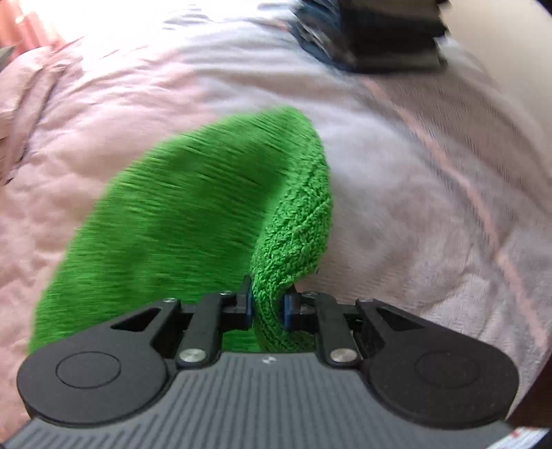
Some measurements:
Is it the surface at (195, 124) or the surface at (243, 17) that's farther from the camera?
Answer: Farther: the surface at (243, 17)
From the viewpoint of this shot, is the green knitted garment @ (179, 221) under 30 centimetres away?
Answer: yes
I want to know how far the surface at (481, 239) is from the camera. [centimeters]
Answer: About 23.6 centimetres.
